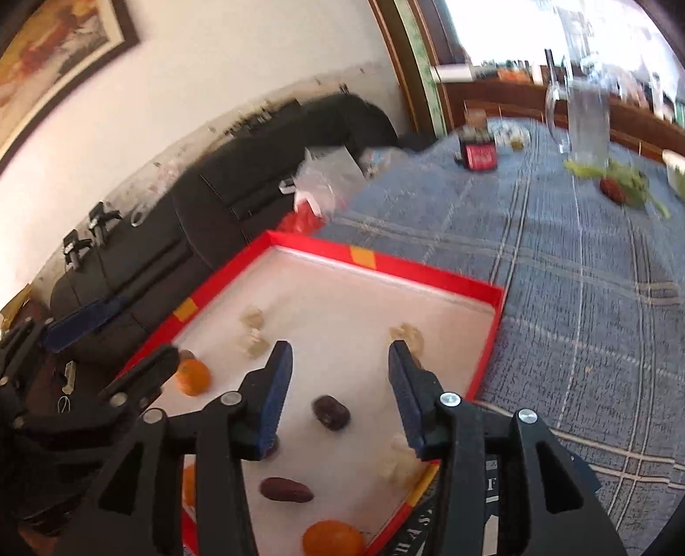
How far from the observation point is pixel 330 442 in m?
0.145

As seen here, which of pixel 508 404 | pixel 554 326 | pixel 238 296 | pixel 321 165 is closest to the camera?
pixel 508 404

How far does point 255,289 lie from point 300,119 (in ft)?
3.208

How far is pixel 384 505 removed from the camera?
109 millimetres

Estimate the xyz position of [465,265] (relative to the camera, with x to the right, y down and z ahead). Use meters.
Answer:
(0.111, -0.011, 0.227)

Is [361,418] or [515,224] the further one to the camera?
[515,224]

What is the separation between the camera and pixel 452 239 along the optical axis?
0.257m

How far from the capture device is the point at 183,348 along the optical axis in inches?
9.23

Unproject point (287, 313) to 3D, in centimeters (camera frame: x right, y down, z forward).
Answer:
(-4.9, 3.1, 23.8)

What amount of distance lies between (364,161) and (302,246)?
799mm

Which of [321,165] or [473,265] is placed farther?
[321,165]

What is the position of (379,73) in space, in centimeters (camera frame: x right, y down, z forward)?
(22.0, -119.4, 123.7)

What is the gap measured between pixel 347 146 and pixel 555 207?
99.5cm

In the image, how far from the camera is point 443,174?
35.6 centimetres

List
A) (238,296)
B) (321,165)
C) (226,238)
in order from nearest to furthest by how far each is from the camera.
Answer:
(238,296) < (321,165) < (226,238)

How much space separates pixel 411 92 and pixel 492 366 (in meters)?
1.455

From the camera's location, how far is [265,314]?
0.795 ft

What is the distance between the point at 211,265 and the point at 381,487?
952 millimetres

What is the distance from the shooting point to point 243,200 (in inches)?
37.06

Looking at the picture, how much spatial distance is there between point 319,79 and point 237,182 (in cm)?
74.1

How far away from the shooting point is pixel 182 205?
0.846 meters

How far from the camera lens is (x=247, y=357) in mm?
210

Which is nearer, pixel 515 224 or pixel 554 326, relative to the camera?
pixel 554 326
